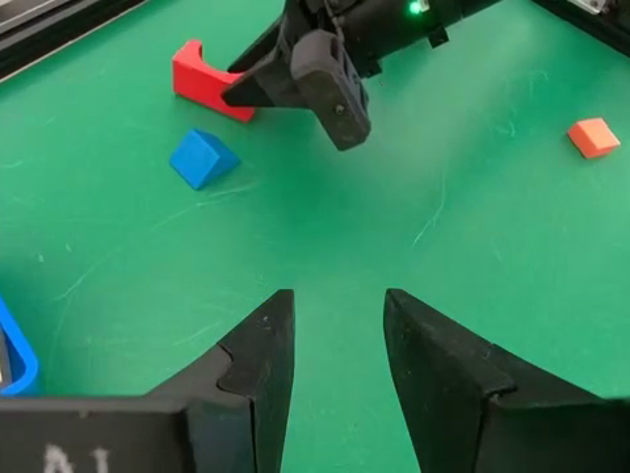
- Stitching this image onto the left end of a panorama, would the blue block at column 205, row 158 sit nearer the stitch line than the far edge?
(A) no
(B) yes
- A
- Should the camera pan left to bring the red arch block at column 198, row 80 to the centre of the shot?
(A) yes
(B) no
- A
- To slide the blue block at column 205, row 158 away from the centre of the photo, which side of it should you push on, right or left?
(A) right
(B) left
- A
- If an object at the centre and the red arch block at column 198, row 80 were listed from left to right, would the red arch block at column 198, row 80 be listed after or before the centre object?
(A) after
(B) before
- B
